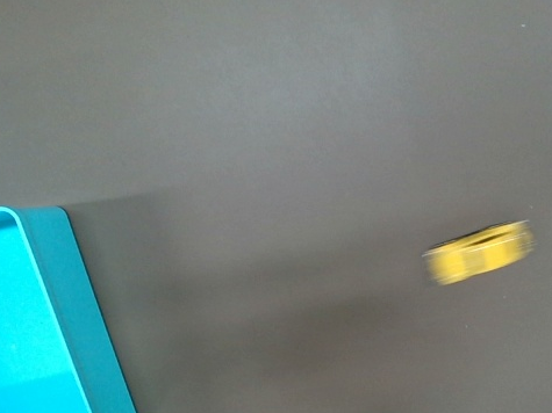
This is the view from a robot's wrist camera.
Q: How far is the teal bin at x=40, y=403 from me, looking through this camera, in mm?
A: 546
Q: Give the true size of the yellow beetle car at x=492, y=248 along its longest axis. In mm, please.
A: 130
